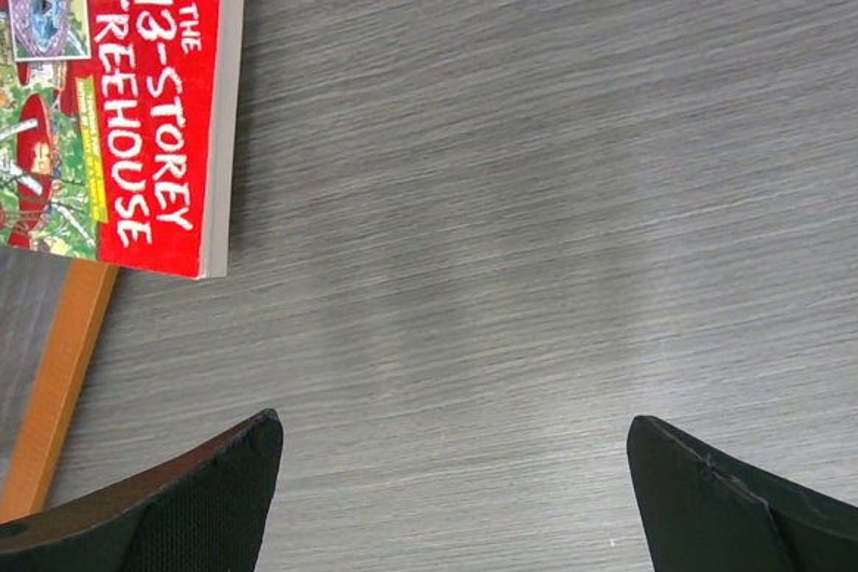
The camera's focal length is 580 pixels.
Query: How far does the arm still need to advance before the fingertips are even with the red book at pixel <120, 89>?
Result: 0.167 metres in the pointing direction.
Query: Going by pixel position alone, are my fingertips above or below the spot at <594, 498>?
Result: The fingertips appear above the spot at <594, 498> in the photo.
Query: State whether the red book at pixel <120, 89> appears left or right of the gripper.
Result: Left, that's it.
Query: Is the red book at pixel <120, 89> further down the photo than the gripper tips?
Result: No.
